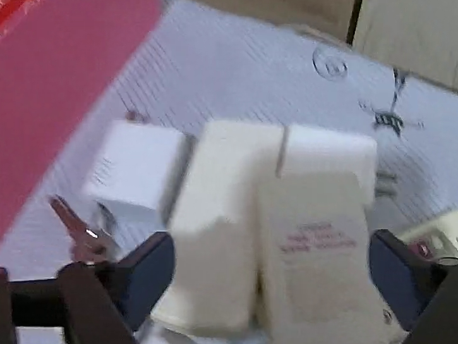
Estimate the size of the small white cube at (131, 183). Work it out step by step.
Actual size ≈ 6.0 cm
Edges: (119, 220), (152, 125)
Size in the image = √((152 - 119)² + (220 - 125)²) = 101 px
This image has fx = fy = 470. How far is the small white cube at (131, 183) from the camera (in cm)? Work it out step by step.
Distance = focal length · actual size / size in the image = 470 · 6.0 / 101 = 27.9 cm
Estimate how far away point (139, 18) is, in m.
0.35
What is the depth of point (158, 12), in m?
0.38
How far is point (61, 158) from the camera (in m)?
0.29
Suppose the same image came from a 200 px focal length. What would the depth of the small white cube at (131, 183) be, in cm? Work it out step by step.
Distance = focal length · actual size / size in the image = 200 · 6.0 / 101 = 11.9 cm
